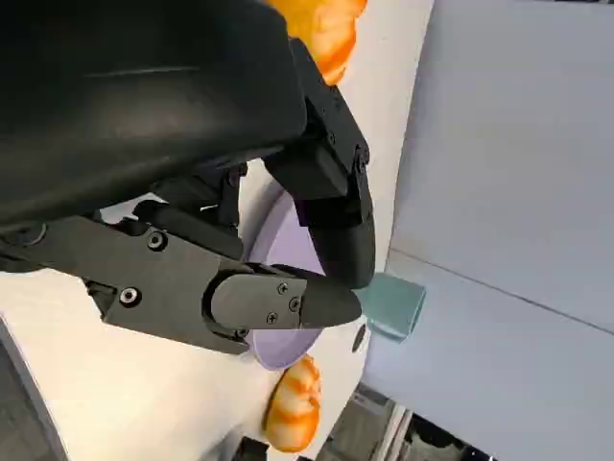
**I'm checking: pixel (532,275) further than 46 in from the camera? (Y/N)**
N.

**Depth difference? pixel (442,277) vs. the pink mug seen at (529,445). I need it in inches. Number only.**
No pink mug visible.

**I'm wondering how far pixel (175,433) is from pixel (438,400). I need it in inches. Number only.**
22.5

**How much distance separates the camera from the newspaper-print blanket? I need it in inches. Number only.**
Not in this picture.

